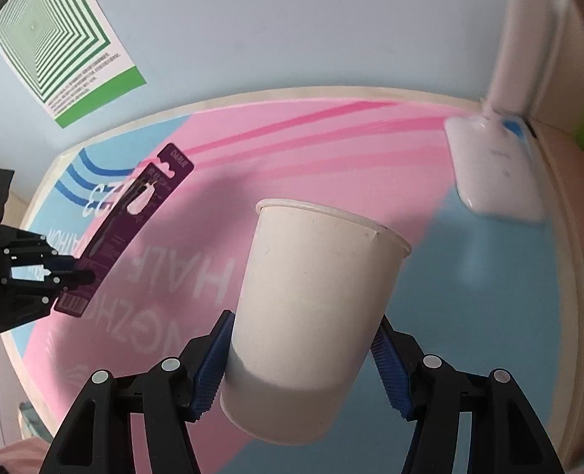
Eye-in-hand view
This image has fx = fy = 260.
Prompt: Would you say the surface at 219,72 sits under 650 millimeters away from the camera?
[a] Yes
[b] No
Response: a

Prompt: Would you say the surface at 134,99 sits under 800 millimeters away from the camera?
[a] Yes
[b] No
Response: a

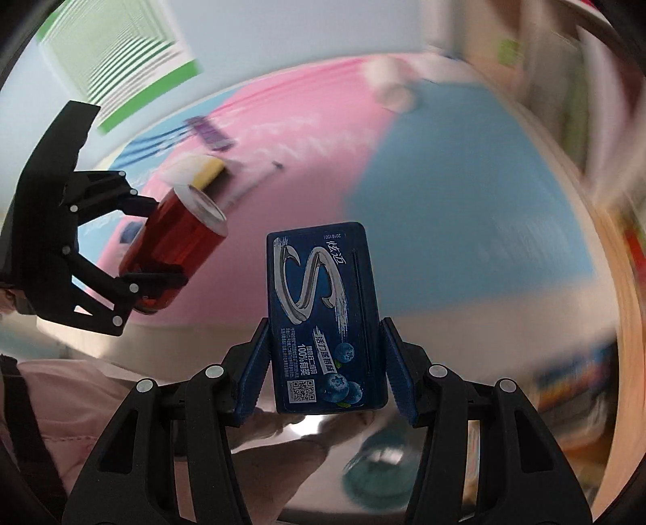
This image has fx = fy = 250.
Prompt: Would you say the surface at 266,202 sits under 690 millimeters away from the camera?
[a] Yes
[b] No
Response: a

Prompt: Would you say the surface at 459,165 sits under 400 millimeters away from the camera?
[a] No
[b] Yes
Response: b

